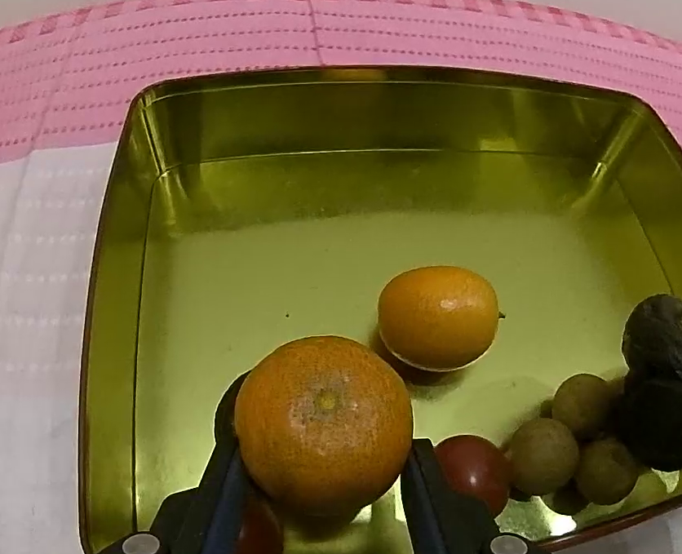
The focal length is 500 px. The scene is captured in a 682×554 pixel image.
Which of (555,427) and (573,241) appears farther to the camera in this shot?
(573,241)

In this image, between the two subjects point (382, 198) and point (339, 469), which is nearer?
point (339, 469)

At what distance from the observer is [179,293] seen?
0.185 m

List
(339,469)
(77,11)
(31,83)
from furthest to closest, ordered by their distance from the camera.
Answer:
1. (77,11)
2. (31,83)
3. (339,469)

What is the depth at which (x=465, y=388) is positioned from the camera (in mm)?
172

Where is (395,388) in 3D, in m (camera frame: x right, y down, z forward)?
(0.012, 0.025, 0.110)

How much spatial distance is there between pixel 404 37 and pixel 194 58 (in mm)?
129

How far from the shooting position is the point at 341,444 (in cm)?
9.8

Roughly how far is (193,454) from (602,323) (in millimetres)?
168

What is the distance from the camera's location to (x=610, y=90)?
202mm

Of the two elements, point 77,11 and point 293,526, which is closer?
point 293,526

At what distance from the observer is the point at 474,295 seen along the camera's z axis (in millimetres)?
156

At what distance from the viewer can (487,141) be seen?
231 millimetres

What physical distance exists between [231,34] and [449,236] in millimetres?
188

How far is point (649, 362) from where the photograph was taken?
118mm

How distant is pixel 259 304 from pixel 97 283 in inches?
2.69

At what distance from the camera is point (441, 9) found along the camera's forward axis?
1.031 ft

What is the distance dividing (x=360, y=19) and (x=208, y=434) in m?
0.267

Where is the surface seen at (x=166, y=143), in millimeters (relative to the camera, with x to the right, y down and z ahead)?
(-73, -57, 198)

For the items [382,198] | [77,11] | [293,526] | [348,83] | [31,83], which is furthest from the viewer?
[77,11]

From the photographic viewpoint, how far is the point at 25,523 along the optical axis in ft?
0.432

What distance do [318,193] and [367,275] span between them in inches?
1.78

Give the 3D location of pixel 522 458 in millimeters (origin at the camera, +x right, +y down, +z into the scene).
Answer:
(57, 56, 142)
